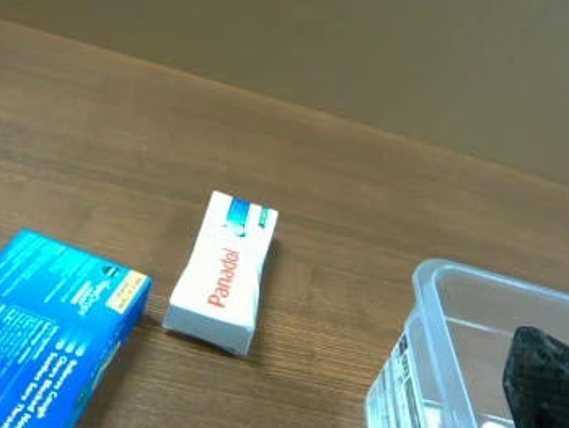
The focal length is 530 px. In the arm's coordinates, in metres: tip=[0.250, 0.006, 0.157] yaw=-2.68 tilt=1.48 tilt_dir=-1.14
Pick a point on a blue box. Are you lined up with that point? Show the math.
Blue box: at (59, 301)
Going straight down, the gripper lands: below the picture
Error right in the picture ≈ -0.059 m
Error up in the picture ≈ 0.123 m
Picture right, in the arm's axes = (cos(yaw), sin(yaw)) = (cos(-2.68), sin(-2.68)) = (-0.895, -0.445)
Picture up, in the arm's axes = (-sin(yaw), cos(yaw)) = (0.445, -0.895)
Move = error right × picture right + error up × picture up = -0.059 × (-0.895, -0.445) + 0.123 × (0.445, -0.895) = (0.108, -0.084) m
Goal = tip + move = (0.250, 0.006) + (0.108, -0.084) = (0.358, -0.078) m
Length of the move = √(0.108² + (-0.084)²) = 0.137 m
Lined up (within 0.02 m)? 0.137 ≥ 0.02, so no
